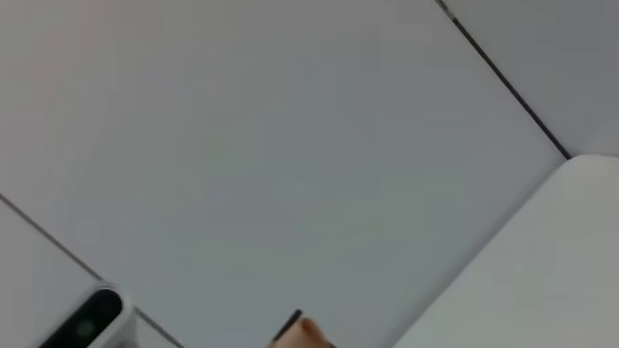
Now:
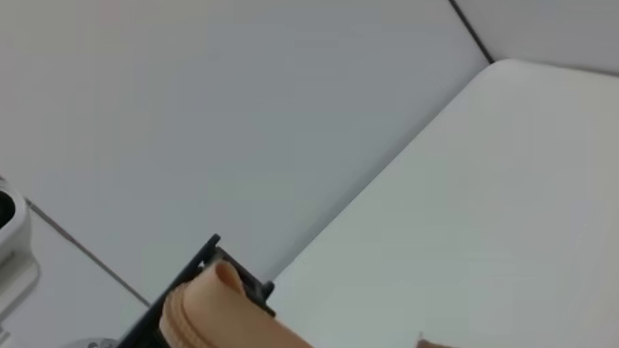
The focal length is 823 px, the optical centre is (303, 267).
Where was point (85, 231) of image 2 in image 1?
[187, 338]
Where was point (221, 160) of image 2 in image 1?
[311, 265]
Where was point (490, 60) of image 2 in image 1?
[567, 156]
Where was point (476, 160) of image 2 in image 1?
[560, 251]
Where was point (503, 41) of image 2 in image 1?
[579, 139]
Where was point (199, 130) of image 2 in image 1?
[290, 238]
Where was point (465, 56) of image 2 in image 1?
[541, 155]
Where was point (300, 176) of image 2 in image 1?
[388, 277]
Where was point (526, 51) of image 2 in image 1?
[602, 144]
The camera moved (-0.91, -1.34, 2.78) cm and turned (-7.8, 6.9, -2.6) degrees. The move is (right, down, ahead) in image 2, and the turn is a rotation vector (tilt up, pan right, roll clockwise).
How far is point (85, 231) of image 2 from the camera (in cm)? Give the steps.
Same point in image 1: (187, 338)
Lens distortion: small
Without the rotation = (187, 338) rotated by (7.8, -6.9, 2.6) degrees = (83, 218)
Disparity in y = 218 - 231 = -13 px
Pixels from centre = 218 - 267 = -49 px
Depth = (focal length * move down - pixels from centre * move ahead) / disparity = (823 * (-1.34) - (-49) * 2.78) / (-13) = (-1102.82 - (-136.22)) / (-13) = -966.6 / (-13) = 74.4 cm
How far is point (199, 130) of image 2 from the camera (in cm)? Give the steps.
Same point in image 1: (290, 238)
Lens distortion: small
Without the rotation = (290, 238) rotated by (7.8, -6.9, 2.6) degrees = (193, 121)
Disparity in y = 121 - 130 = -9 px, too small to triangulate
Estimated depth ~ 73.1 cm
